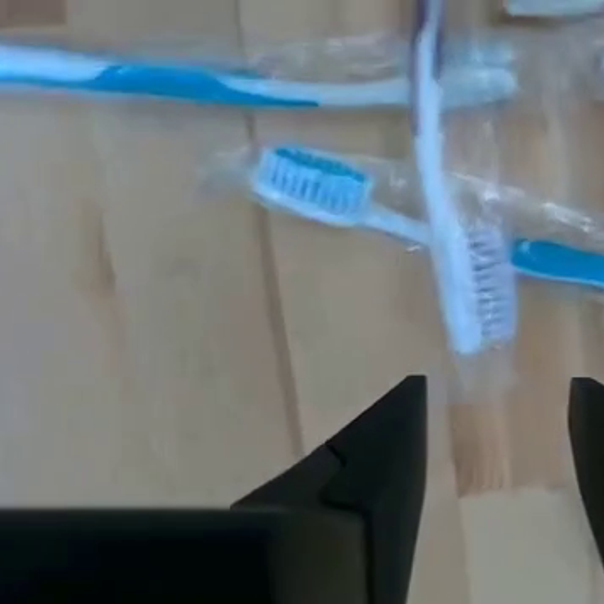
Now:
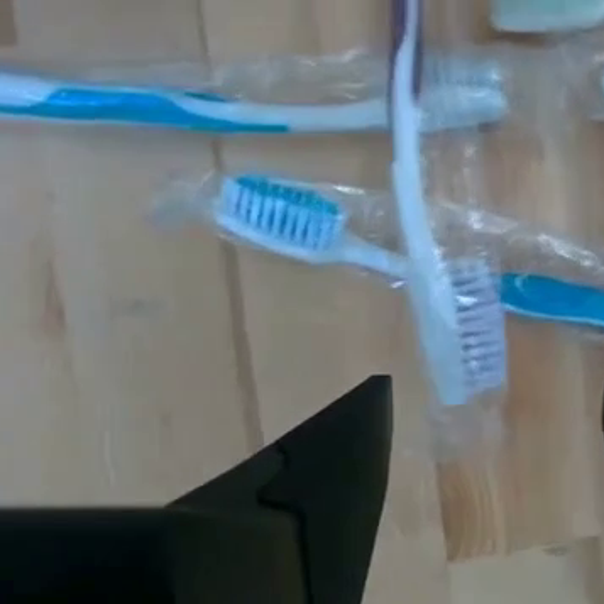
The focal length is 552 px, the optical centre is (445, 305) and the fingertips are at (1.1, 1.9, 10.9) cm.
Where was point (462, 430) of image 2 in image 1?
[475, 376]
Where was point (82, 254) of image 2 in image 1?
[130, 218]
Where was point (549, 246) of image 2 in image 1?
[553, 213]
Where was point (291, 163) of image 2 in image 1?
[319, 136]
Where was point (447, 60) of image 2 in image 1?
[464, 42]
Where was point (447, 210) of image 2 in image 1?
[463, 181]
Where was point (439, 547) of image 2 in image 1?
[450, 484]
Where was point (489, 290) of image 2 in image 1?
[501, 252]
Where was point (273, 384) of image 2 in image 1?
[302, 336]
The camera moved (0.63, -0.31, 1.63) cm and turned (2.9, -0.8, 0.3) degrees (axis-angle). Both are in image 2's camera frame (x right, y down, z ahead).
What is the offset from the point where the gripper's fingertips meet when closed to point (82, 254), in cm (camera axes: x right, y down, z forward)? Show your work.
Same point in image 1: (130, 218)
Lens distortion: small
Corrected for the turn = (130, 218) rotated by (-2.9, 0.8, -0.3) degrees = (142, 249)
Parallax in x = 142 − 82 = 60 px
Pixels from centre = 142 − 445 = -303 px
Depth = (focal length × move right − pixels from centre × move ahead) / parallax = (552 × 0.63 − (-303) × 1.63) / 60 = (347.76 − (-493.89)) / 60 = 841.65 / 60 = 14.0 cm
Right of the camera = (x − centre x) × depth / focal length = (82 − 445) × 14.0 / 552 = -9.2 cm
Down from the camera = (y − centre y) × depth / focal length = (254 − 305) × 14.0 / 552 = -1.3 cm
From the fingertips = (right, down, depth) − fingertips = (-9.2, -1.3, 14.0) − (1.1, 1.9, 10.9) = (-10.3, -3.2, 3.1) cm
Between the fingers? no
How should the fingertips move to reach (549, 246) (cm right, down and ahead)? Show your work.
Same point in image 1: (553, 213)
Lens distortion: small
Corrected for the turn = (553, 213) rotated by (-2.9, 0.8, -0.3) degrees = (560, 241)
Parallax in x = 560 − 549 = 11 px
Pixels from centre = 560 − 445 = 115 px
Depth = (focal length × move right − pixels from centre × move ahead) / parallax = (552 × 0.63 − 115 × 1.63) / 11 = (347.76 − 187.45) / 11 = 160.31 / 11 = 14.6 cm
Right of the camera = (x − centre x) × depth / focal length = (549 − 445) × 14.6 / 552 = 2.8 cm
Down from the camera = (y − centre y) × depth / focal length = (246 − 305) × 14.6 / 552 = -1.6 cm
From the fingertips = (right, down, depth) − fingertips = (2.8, -1.6, 14.6) − (1.1, 1.9, 10.9) = (1.7, -3.5, 3.7) cm
Between the fingers? no
